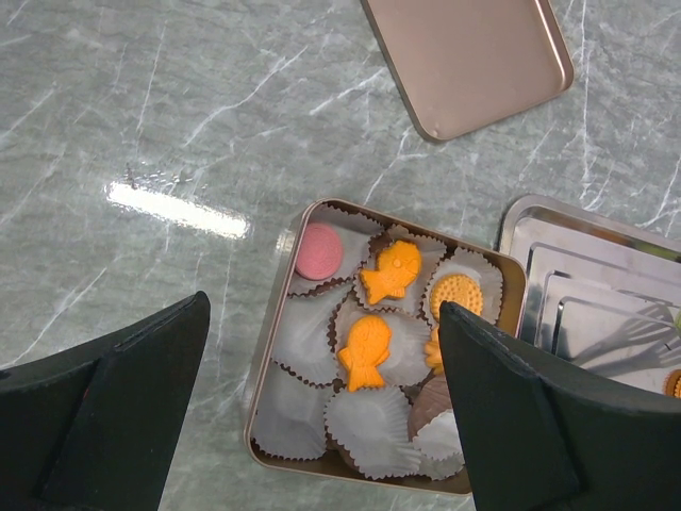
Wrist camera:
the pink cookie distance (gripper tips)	17 centimetres.
